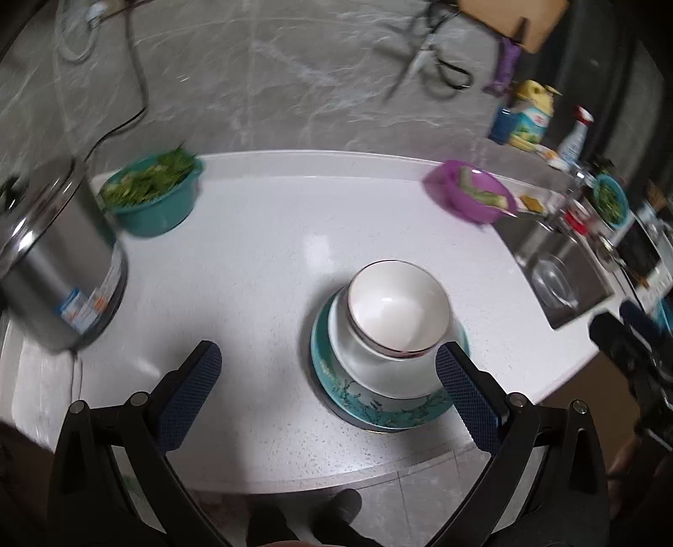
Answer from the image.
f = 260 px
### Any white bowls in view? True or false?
True.

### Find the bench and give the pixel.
<260, 268>

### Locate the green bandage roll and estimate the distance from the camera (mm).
Not visible.

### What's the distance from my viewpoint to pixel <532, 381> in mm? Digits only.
317

